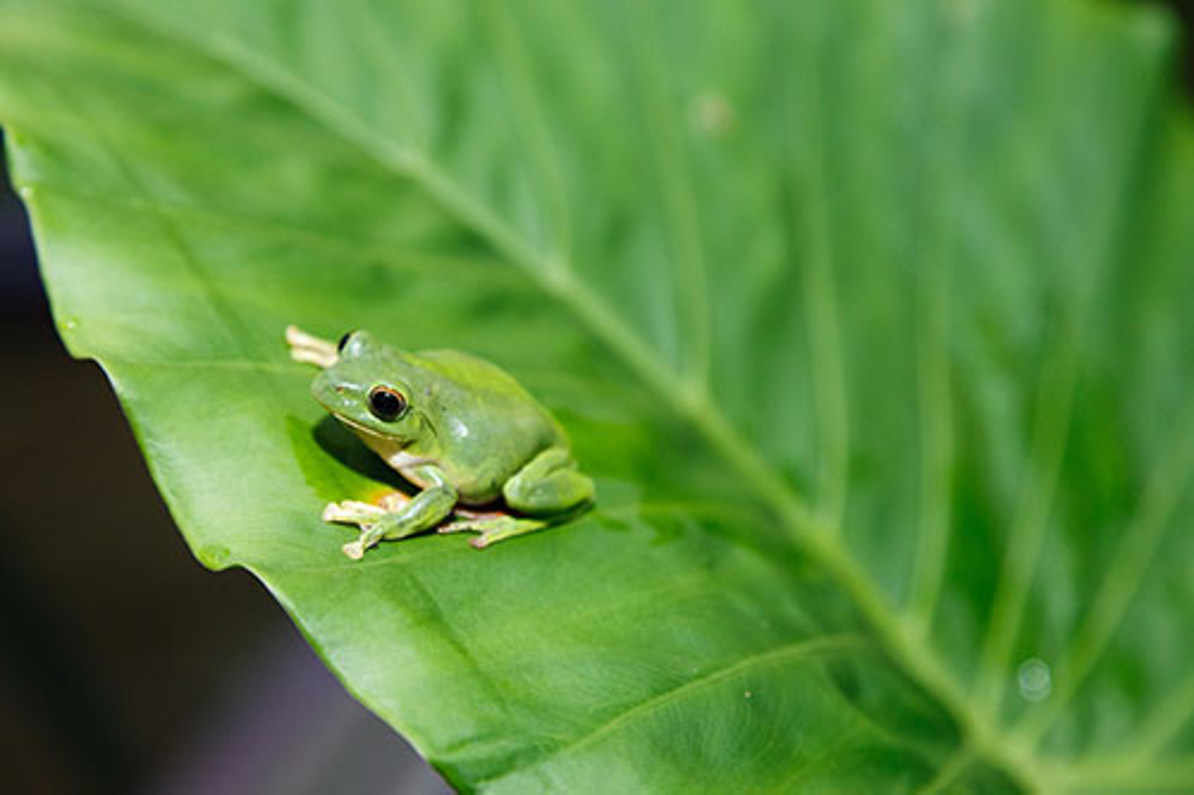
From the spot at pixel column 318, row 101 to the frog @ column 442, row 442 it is 0.08 metres.
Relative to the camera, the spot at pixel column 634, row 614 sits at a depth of 0.24 metres.
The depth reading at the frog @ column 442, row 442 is 0.24 metres.
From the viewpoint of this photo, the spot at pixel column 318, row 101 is 0.29 metres away.
